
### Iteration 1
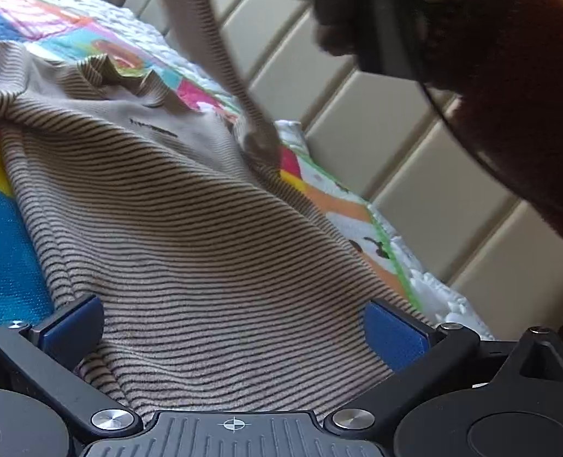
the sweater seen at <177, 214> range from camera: 22.8cm
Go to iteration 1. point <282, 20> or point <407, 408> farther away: point <282, 20>

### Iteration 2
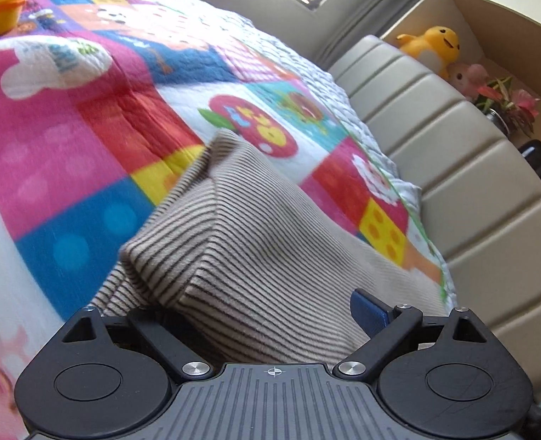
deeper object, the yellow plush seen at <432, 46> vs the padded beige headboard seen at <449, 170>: the yellow plush
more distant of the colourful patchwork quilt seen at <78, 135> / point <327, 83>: point <327, 83>
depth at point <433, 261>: 41.1cm
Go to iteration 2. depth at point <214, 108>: 29.5cm

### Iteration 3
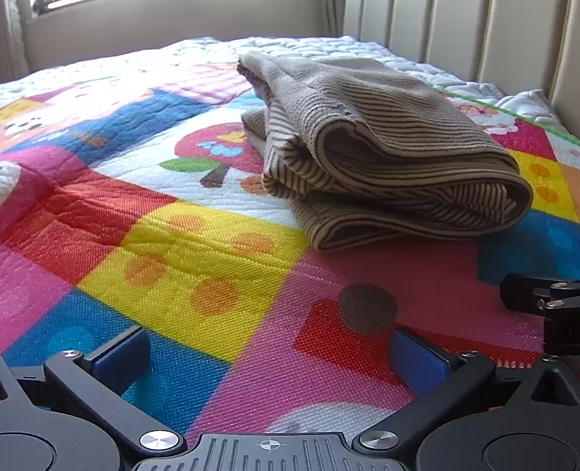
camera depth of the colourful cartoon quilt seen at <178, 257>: 18.8cm
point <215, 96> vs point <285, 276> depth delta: 26.7cm
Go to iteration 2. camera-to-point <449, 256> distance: 49.0cm
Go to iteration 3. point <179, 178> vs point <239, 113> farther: point <239, 113>
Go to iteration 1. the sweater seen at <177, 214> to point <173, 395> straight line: 11.8cm
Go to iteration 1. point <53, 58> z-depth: 37.4cm
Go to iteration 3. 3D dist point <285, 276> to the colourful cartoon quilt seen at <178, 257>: 5.7cm
